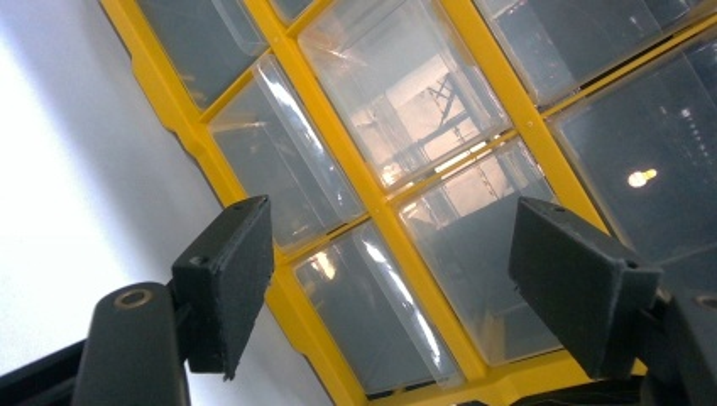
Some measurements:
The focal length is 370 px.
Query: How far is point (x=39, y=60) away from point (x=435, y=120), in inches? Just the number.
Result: 9.5
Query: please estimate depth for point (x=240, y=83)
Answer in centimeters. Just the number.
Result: 24.4
